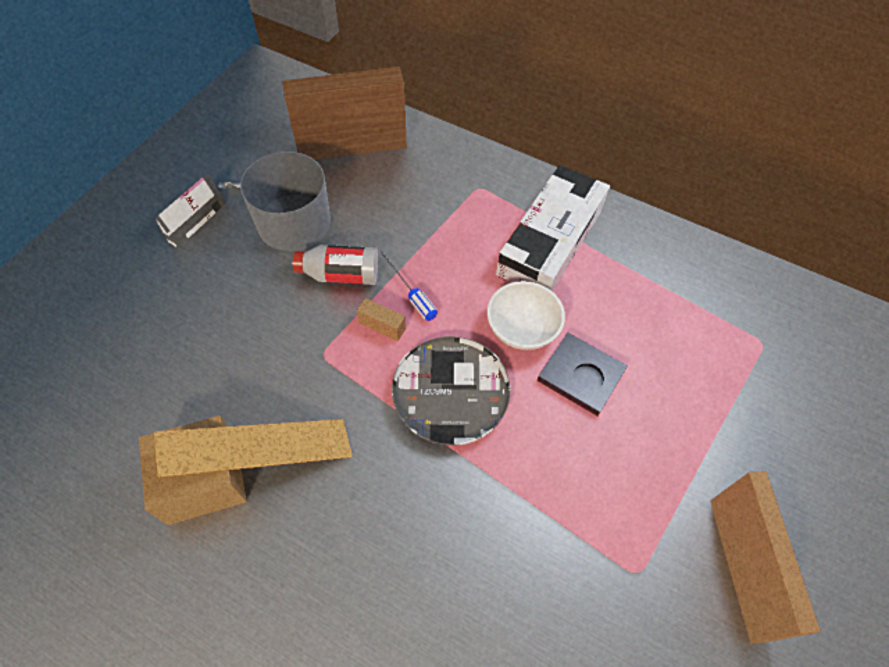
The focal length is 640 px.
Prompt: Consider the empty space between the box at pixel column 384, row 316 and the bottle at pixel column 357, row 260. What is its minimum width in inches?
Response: 1.3

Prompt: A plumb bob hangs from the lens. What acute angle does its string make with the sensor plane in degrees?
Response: 60

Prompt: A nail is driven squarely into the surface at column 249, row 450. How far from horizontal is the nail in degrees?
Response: 62

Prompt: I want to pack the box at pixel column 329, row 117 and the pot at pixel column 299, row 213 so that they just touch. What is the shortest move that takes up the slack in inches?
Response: 2.5

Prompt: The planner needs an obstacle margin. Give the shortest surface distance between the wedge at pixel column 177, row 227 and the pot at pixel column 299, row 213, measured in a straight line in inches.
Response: 2.3

